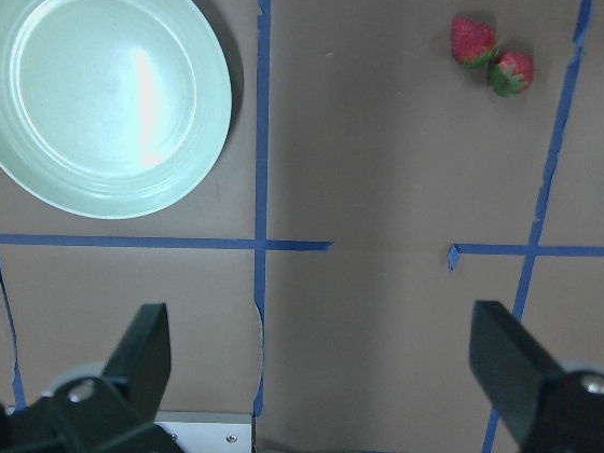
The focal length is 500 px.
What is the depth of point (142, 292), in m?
0.463
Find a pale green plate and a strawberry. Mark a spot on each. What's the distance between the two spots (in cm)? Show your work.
Pale green plate: at (95, 72), depth ≈ 38.7 cm
Strawberry: at (474, 42), depth ≈ 35.8 cm
Gap in the image plane ≈ 28.0 cm
Depth gap = 38.7 - 35.8 = 2.9 cm
Straight-line distance = √(gap in the image plane² + depth gap²) = √(28.0² + 2.9²) = 28.1 cm
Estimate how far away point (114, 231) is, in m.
0.440
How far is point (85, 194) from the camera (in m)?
0.411
